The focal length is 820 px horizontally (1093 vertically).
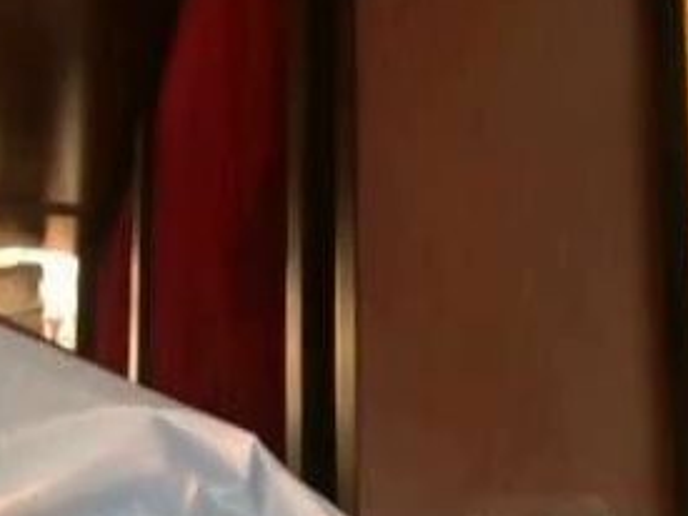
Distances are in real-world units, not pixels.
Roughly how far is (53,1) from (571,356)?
578 mm

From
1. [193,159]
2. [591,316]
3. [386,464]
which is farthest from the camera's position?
[193,159]

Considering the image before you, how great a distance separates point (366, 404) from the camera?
10.46 inches

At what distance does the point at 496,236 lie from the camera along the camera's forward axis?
0.304 metres

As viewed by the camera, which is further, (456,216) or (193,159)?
(193,159)

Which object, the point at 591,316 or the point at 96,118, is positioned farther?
the point at 96,118

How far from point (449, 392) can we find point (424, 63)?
0.087m

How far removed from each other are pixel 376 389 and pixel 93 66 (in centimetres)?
63.7

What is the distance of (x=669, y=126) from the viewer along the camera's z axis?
0.338 meters

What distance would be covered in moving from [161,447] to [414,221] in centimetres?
11.2

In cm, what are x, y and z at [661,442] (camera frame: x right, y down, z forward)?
(11.2, 5.1, 31.4)

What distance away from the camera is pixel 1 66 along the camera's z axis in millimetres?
814

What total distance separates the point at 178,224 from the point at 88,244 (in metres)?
0.644

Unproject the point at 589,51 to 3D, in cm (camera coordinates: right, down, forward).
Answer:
(8.9, -5.7, 33.9)

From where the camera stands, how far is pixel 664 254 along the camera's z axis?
33.1cm

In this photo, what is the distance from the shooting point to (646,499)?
1.004ft

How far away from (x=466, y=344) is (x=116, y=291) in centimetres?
76.3

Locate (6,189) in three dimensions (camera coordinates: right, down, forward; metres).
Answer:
(-0.464, -0.075, 1.076)

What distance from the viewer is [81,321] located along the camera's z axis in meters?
1.233

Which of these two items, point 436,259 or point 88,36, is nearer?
point 436,259

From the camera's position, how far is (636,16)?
35.1 centimetres

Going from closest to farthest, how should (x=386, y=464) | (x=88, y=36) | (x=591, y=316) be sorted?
(x=386, y=464) → (x=591, y=316) → (x=88, y=36)

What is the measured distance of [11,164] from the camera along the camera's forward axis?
1015 millimetres
